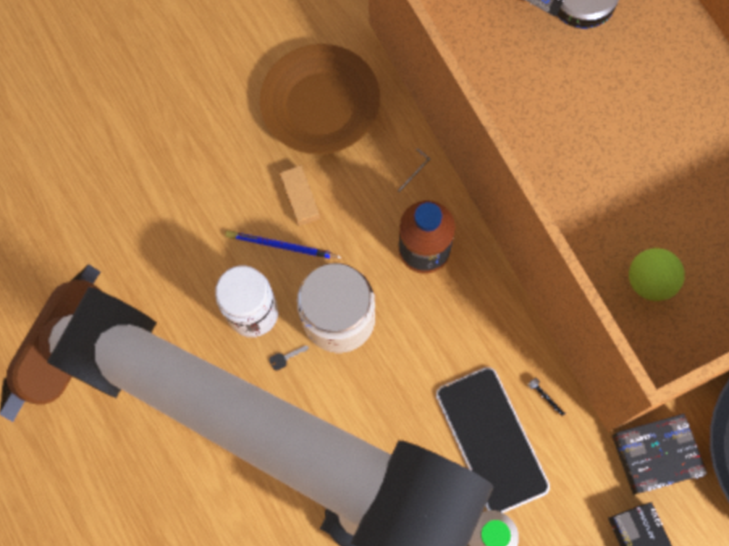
**Camera-to-box seen at (299, 196) range?**
1.3 m.

**Please determine how far apart the pencil seen at (280, 244) and the plate seen at (319, 99) are.**
Just about 0.2 m.

**Say how far the spot at pixel (490, 199) is from the spot at pixel (657, 126).**
Approximately 0.3 m.

**Tell me how far it is between the box seen at (299, 196) and the spot at pixel (720, 99).**
The distance is about 0.5 m.

